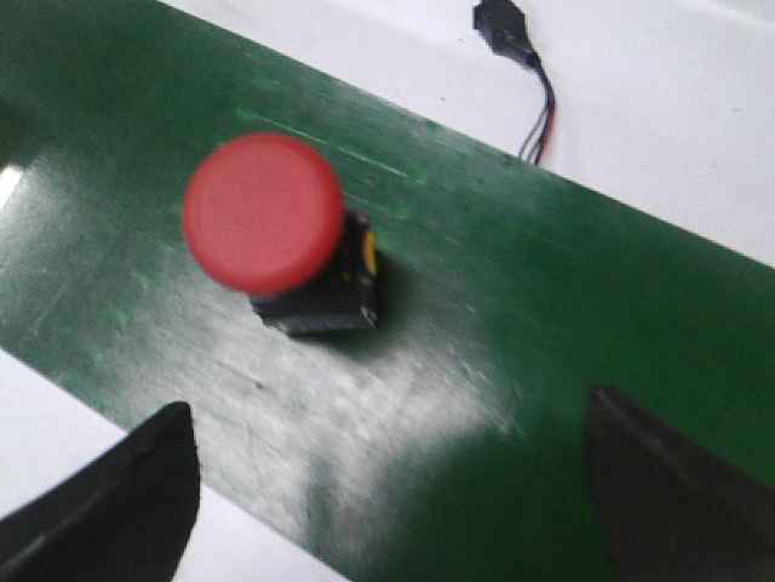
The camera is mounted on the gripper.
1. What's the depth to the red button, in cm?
The depth is 13.6 cm.
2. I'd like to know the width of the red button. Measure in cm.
Approximately 3.8 cm.
